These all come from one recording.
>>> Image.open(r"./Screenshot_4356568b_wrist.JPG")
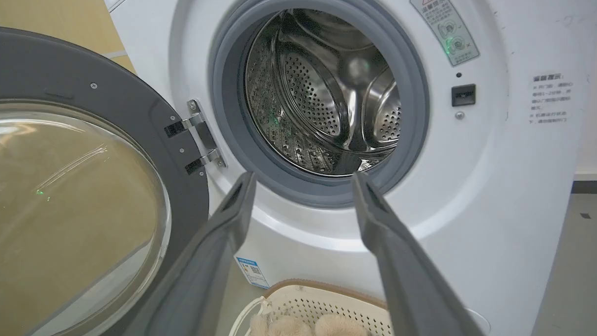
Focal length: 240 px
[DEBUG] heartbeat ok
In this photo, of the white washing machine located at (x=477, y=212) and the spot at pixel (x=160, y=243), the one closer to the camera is the white washing machine located at (x=477, y=212).
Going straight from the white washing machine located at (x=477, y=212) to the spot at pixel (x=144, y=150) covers 19.0 inches.
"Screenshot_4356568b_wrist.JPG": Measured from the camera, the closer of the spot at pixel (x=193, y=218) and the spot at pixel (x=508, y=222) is the spot at pixel (x=508, y=222).
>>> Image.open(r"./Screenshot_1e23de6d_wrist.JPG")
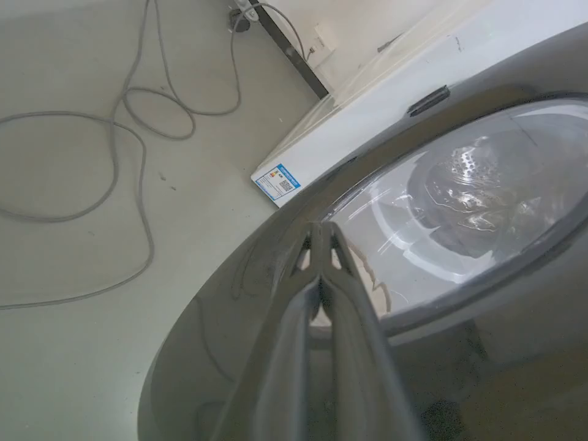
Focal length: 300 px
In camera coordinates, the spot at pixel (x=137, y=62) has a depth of 26.7 inches.
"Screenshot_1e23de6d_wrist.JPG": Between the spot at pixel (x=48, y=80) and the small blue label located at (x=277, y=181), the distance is 18.2 inches.
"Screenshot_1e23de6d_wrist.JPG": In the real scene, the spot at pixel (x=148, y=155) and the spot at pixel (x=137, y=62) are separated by 8.9 inches, point to point.
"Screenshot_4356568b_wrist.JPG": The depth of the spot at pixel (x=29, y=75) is 11.1 inches.
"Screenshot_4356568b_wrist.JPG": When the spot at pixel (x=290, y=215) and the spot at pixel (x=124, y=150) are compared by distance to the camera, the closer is the spot at pixel (x=124, y=150).
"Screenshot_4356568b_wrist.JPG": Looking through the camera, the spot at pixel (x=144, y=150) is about 15.1 inches away.
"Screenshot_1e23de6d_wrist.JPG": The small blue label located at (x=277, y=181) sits 27.8 inches from the camera.
